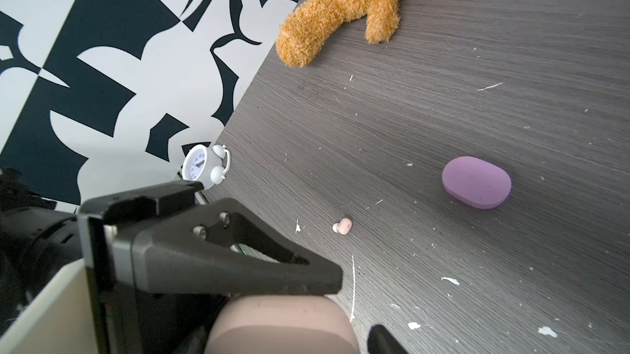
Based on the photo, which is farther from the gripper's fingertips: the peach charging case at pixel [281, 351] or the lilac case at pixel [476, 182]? the lilac case
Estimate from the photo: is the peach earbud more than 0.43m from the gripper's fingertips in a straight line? no
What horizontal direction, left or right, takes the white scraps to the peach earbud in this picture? left
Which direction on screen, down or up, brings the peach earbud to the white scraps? down
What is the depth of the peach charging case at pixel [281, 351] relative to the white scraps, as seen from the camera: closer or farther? closer
